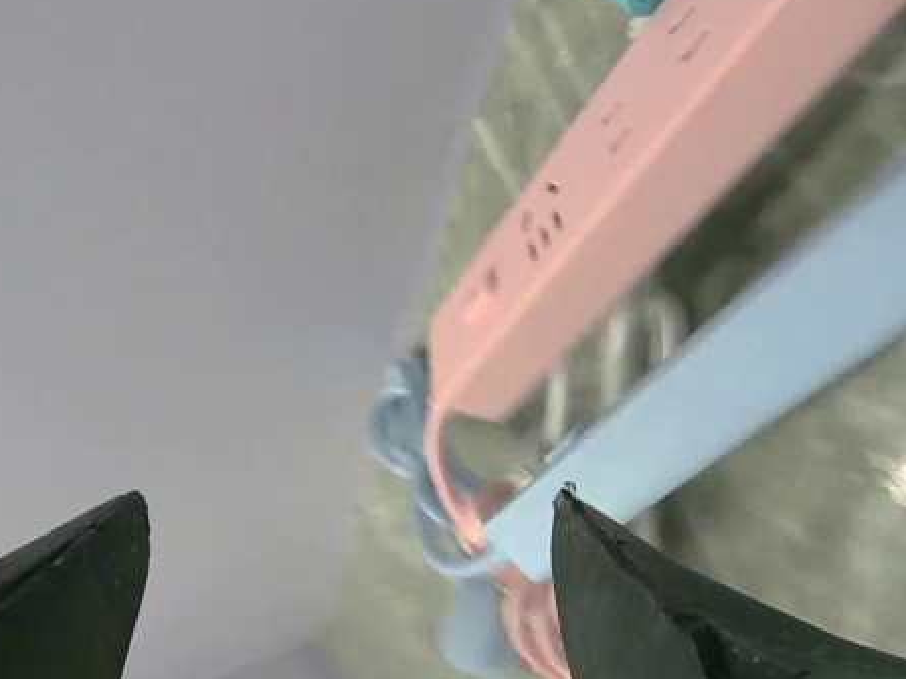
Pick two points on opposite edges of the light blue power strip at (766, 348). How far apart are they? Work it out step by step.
Real size ≈ 3.1 cm
Edges: (732, 304), (806, 398)
Size in pixels = √((806 - 732)² + (398 - 304)²) = 120 px
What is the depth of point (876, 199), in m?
0.182
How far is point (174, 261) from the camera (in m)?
0.335
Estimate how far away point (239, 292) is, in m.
0.372
